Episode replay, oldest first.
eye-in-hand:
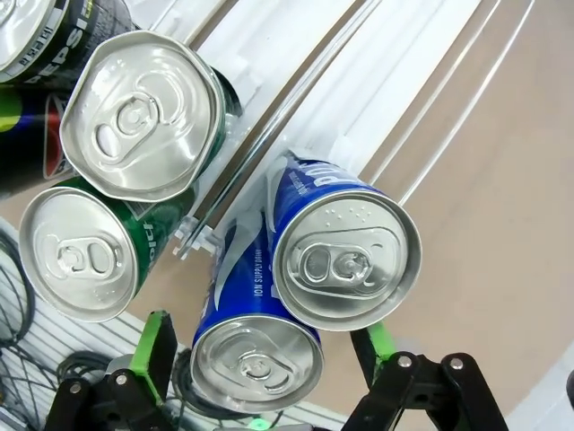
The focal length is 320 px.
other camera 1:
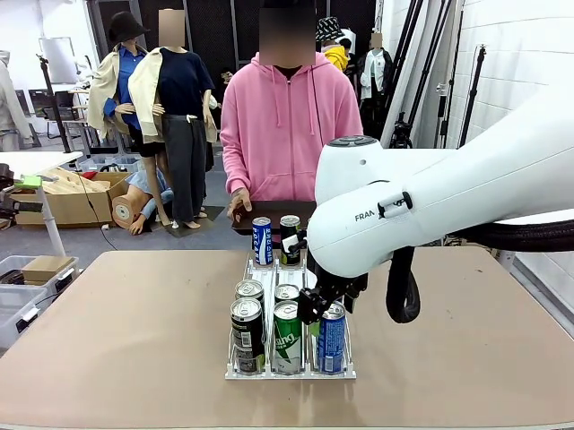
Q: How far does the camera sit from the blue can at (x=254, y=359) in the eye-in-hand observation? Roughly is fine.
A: 10 centimetres.
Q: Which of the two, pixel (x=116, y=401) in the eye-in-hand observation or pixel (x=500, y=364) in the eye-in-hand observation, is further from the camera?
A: Pixel (x=500, y=364) in the eye-in-hand observation.
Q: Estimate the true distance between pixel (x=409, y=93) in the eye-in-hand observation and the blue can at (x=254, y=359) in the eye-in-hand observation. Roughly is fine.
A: 21 centimetres.
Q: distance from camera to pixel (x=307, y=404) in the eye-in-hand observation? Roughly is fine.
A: 49 centimetres.
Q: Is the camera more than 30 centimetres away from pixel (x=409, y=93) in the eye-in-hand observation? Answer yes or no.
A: No.
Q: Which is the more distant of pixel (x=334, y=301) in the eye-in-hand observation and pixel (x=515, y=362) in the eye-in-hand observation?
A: Pixel (x=515, y=362) in the eye-in-hand observation.
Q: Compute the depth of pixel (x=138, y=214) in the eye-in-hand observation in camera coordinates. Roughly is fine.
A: 10 centimetres.
